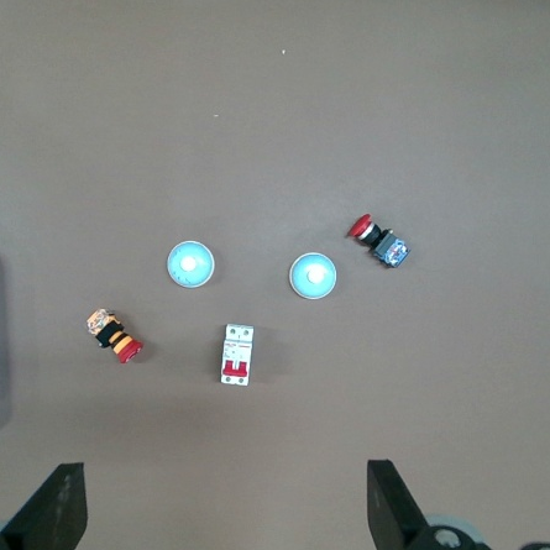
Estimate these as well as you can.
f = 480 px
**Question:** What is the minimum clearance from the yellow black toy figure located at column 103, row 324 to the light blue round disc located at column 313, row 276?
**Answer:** ~21.7 centimetres

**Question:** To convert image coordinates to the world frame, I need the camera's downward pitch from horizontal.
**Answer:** ~88°

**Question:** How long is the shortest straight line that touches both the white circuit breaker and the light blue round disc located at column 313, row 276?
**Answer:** ~7.8 centimetres

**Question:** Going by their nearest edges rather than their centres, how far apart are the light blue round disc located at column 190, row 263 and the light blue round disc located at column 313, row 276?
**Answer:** ~10.4 centimetres

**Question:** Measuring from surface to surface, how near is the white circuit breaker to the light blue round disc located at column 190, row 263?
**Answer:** ~6.5 centimetres

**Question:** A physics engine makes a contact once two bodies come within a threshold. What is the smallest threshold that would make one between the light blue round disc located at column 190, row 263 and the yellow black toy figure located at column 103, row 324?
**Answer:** ~9.1 centimetres

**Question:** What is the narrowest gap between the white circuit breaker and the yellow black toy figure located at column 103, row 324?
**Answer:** ~11.4 centimetres

